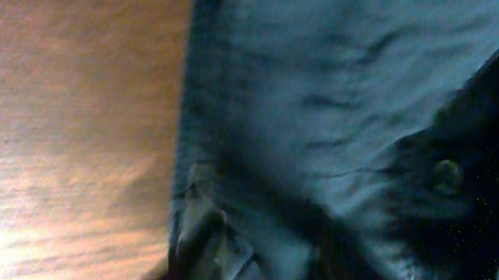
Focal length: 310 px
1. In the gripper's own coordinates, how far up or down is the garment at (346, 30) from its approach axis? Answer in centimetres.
4.8 centimeters up.
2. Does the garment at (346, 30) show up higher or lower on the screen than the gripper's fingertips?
Higher.
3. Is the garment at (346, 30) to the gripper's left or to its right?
Right.
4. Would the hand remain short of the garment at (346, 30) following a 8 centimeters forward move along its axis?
Nope.
